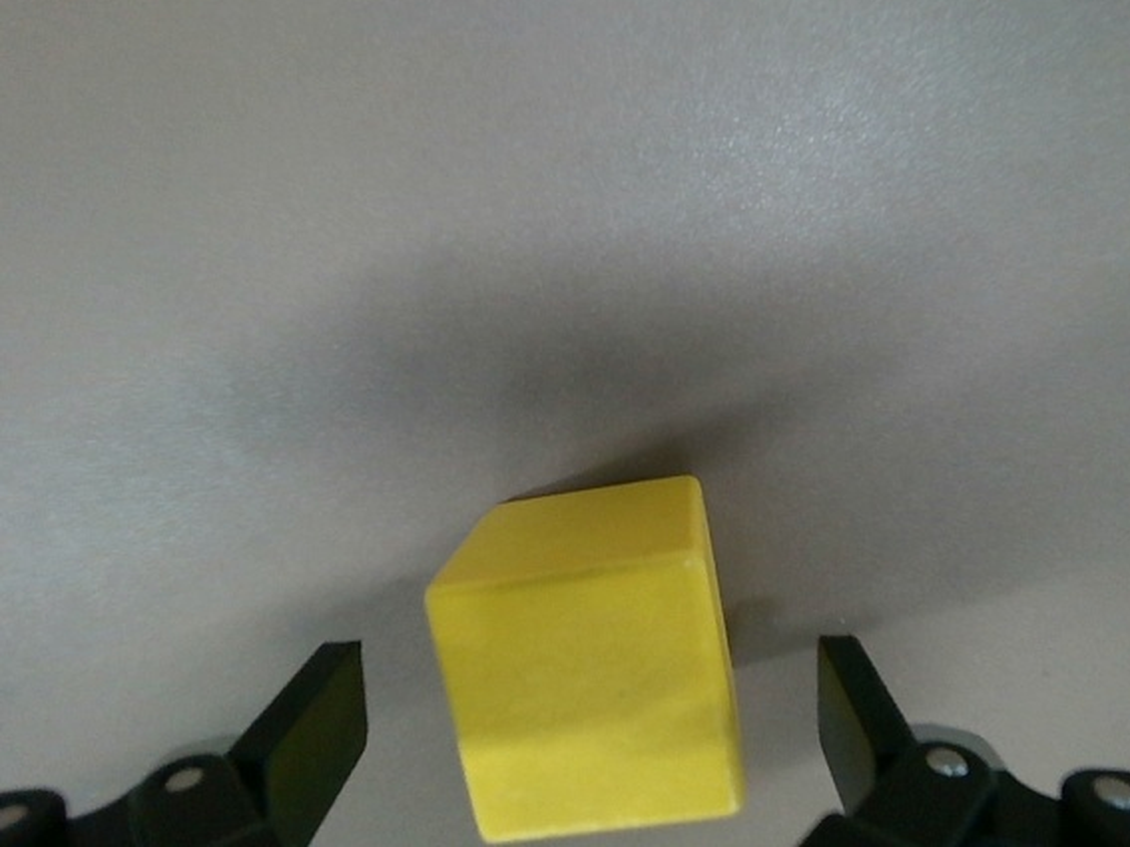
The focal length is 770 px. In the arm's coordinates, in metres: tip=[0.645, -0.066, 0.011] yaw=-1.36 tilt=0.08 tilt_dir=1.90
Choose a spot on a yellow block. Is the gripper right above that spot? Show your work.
Yellow block: at (572, 608)
Going straight down, the gripper lands at: (591, 652)
Error right in the image ≈ 0.000 m
Error up in the image ≈ 0.021 m
Image right, in the arm's axes = (cos(yaw), sin(yaw)) = (cos(-1.36), sin(-1.36)) = (0.209, -0.978)
Image up, in the arm's axes = (-sin(yaw), cos(yaw)) = (0.978, 0.209)
Move = error right × image right + error up × image up = 0.000 × (0.209, -0.978) + 0.021 × (0.978, 0.209) = (0.021, 0.004) m
Goal = tip + move = (0.645, -0.066) + (0.021, 0.004) = (0.666, -0.062) m
Distance to move = √(0.021² + 0.004²) = 0.021 m
Lined up (within 0.02 m)? 0.021 ≥ 0.02, so no
